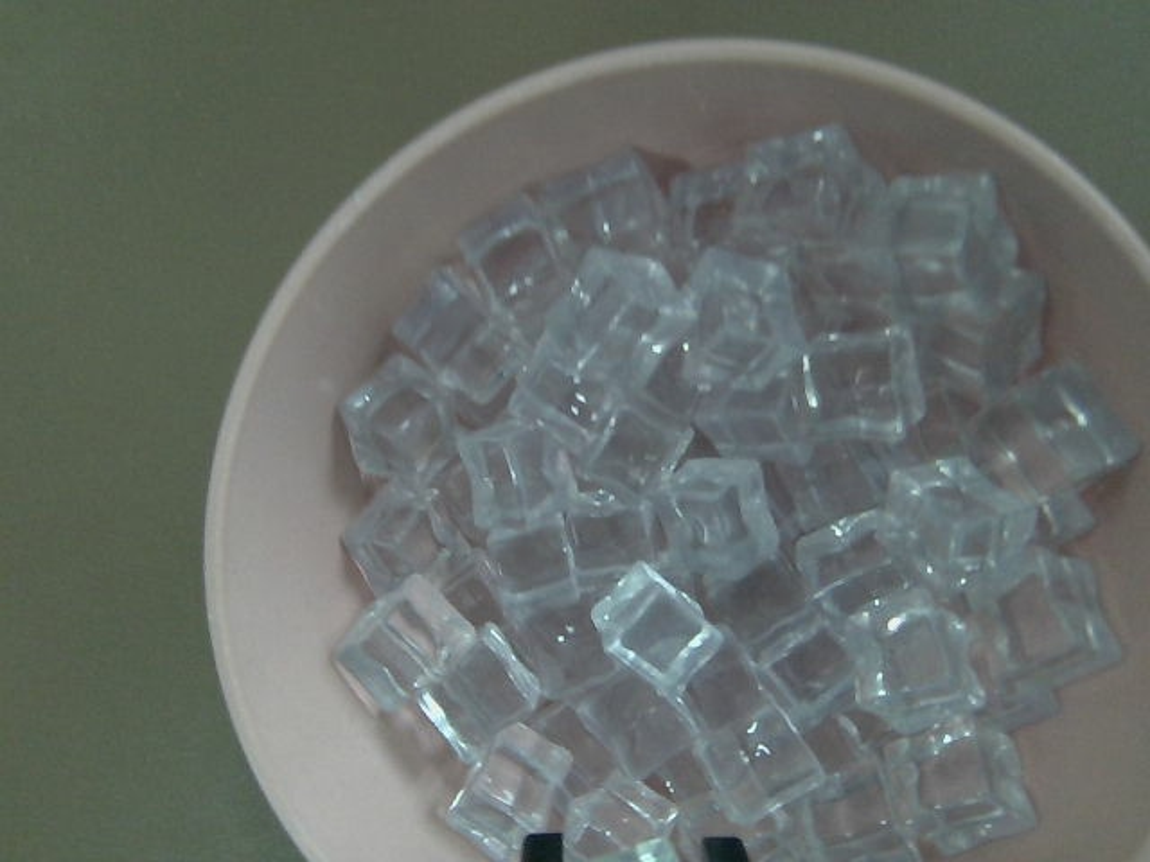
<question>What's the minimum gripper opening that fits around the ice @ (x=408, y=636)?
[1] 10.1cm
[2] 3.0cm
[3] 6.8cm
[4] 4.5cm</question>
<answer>[2]</answer>
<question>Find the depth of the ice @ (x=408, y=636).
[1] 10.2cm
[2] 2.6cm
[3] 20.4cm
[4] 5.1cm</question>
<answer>[3]</answer>
